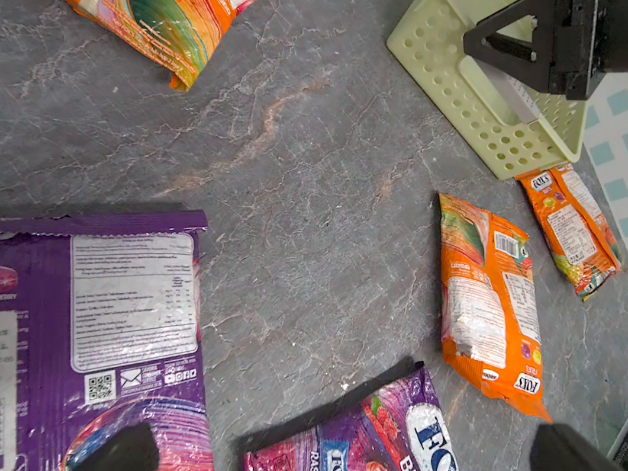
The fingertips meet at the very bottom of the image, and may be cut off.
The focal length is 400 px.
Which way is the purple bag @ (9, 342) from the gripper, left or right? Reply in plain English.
Measured against the claw, the purple bag @ (9, 342) lies left.
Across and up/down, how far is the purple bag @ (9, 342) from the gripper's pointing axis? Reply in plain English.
To center the purple bag @ (9, 342) on the tool axis, the gripper moves 0.136 m to the left and 0.027 m down.
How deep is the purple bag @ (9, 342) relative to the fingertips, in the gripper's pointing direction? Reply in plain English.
The approach-axis offset between the TCP and the purple bag @ (9, 342) is 0.065 m.
